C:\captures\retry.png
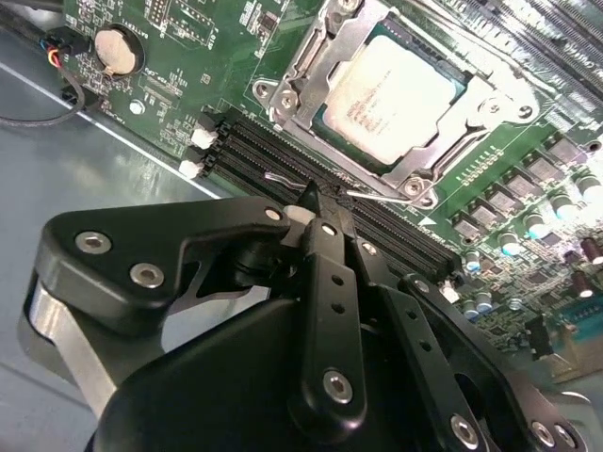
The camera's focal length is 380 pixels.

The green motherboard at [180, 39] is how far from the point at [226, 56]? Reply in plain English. Close to 2.2 centimetres.
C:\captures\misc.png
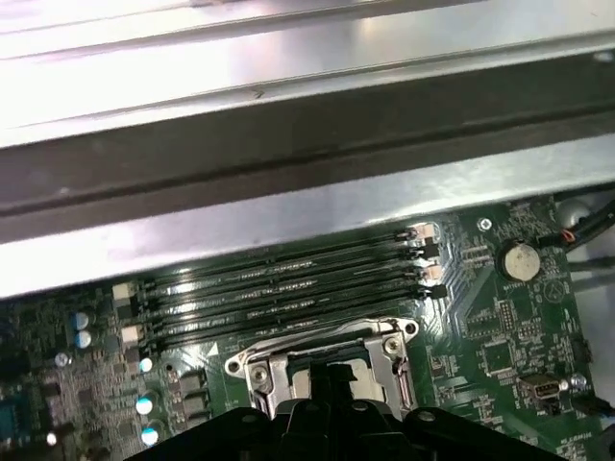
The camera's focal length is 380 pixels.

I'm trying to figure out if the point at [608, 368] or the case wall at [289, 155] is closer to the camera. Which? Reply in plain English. The case wall at [289, 155], by the look of it.
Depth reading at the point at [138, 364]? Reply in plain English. Depth: 18.4 centimetres.
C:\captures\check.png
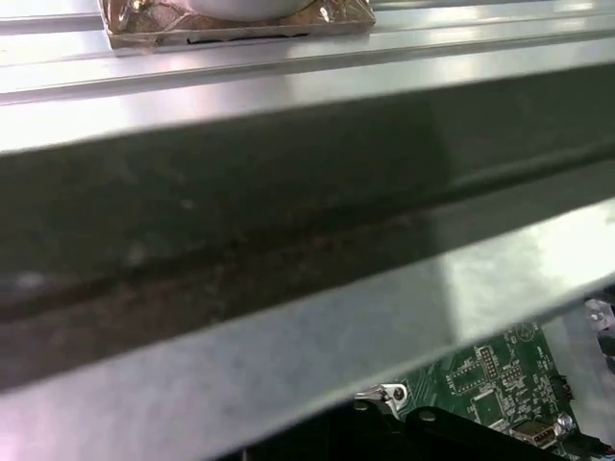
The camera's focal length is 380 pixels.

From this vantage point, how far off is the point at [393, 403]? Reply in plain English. Roughly 17.5 centimetres from the viewpoint.
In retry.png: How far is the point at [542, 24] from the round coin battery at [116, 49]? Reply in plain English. I'd say 17.2 centimetres.
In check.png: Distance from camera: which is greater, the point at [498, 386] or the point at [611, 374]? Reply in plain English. It's the point at [611, 374].
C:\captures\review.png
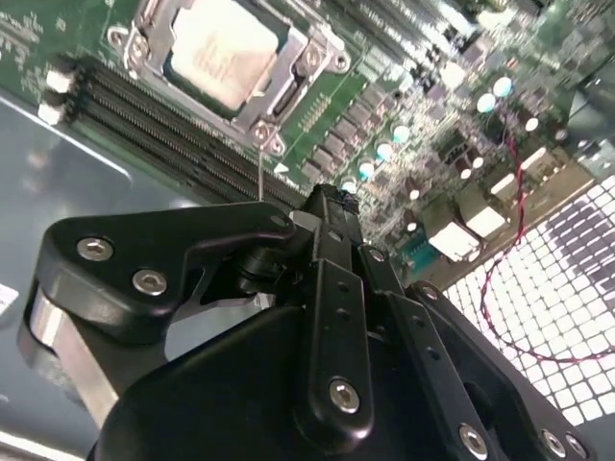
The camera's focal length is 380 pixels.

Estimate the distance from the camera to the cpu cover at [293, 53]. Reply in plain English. Approximately 17.5 centimetres.
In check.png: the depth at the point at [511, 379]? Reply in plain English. Roughly 19.8 centimetres.
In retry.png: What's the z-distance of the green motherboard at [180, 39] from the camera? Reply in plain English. 16.3 centimetres, roughly.
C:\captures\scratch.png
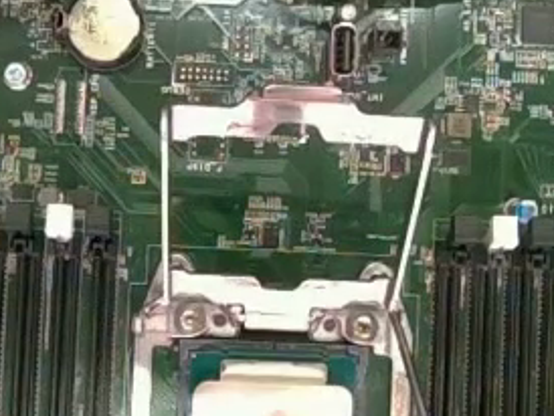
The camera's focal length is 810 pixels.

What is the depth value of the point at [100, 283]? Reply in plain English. Somewhere near 21.7 centimetres.
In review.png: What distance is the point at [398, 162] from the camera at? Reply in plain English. Around 20.9 centimetres.
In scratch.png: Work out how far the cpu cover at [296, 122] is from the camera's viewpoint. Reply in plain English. Maybe 21.0 centimetres.
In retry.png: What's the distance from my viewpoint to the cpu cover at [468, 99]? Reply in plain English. Estimated at 14.3 centimetres.
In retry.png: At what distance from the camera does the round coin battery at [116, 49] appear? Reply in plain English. 16.7 centimetres from the camera.
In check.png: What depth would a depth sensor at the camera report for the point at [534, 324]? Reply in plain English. The point at [534, 324] sits about 20.9 centimetres away.
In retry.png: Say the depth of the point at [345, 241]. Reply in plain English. 12.8 centimetres from the camera.
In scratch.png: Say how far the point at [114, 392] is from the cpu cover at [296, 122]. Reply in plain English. Just about 8.8 centimetres.
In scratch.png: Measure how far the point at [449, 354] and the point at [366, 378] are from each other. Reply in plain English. About 2.4 centimetres, straight-line.
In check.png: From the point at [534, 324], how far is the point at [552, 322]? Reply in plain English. Just about 3.2 centimetres.
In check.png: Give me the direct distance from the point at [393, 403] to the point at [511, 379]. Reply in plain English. approx 7.0 centimetres
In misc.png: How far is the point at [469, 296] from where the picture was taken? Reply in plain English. 20.5 centimetres, roughly.
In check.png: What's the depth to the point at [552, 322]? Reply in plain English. About 23.1 centimetres from the camera.
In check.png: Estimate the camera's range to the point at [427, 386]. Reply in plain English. I'd estimate 18.4 centimetres.
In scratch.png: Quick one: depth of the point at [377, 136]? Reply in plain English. About 21.9 centimetres from the camera.
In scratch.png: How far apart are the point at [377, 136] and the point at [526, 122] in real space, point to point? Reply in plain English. Just about 4.5 centimetres.
